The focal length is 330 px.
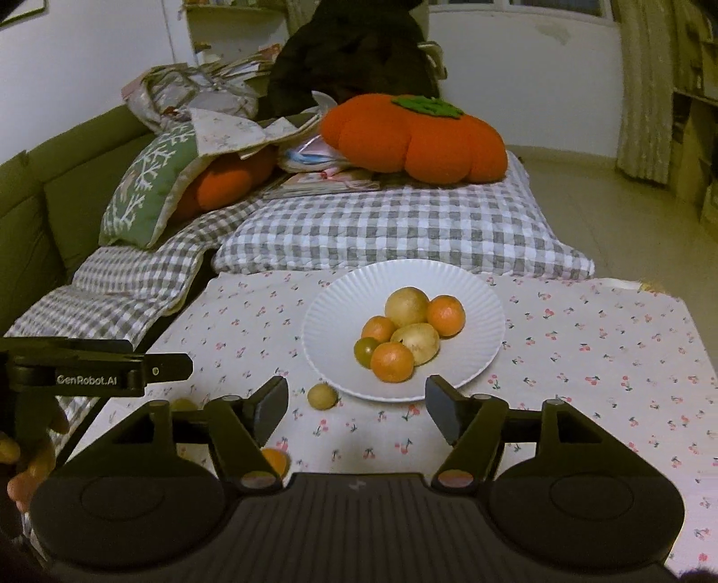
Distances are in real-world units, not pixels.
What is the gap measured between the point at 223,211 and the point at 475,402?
70.4cm

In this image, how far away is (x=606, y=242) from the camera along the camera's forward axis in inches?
44.24

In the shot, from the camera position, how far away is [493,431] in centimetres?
7.4

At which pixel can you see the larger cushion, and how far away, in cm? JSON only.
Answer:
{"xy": [418, 139], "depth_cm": 50.0}

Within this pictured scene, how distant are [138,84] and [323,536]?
127.2 centimetres

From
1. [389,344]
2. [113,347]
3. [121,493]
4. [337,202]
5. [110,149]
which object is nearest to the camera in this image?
[121,493]

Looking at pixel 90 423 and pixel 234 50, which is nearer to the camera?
pixel 90 423

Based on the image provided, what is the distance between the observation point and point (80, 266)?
70.1cm

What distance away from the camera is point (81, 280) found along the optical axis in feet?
2.19

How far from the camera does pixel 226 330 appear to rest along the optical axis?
0.46 meters

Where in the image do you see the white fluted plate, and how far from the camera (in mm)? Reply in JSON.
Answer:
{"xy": [476, 310], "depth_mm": 353}

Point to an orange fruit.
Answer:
(275,462)

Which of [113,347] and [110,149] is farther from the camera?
[110,149]

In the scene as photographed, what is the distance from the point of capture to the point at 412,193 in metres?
0.54

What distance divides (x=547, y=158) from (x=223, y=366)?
2.36 metres

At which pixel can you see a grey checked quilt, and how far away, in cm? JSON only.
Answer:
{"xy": [382, 233], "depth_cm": 48.5}

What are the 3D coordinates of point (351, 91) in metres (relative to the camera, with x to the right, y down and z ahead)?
(-0.018, -0.764, 1.021)

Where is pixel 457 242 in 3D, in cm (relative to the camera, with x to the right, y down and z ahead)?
(14.2, -8.7, 45.0)

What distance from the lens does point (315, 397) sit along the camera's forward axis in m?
0.32

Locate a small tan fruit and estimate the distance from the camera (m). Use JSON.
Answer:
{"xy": [322, 396], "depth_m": 0.318}

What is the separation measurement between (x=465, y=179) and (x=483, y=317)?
12.40 inches

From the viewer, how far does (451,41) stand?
1606 millimetres

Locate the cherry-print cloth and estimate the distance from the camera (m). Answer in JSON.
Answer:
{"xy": [584, 359], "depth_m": 0.305}
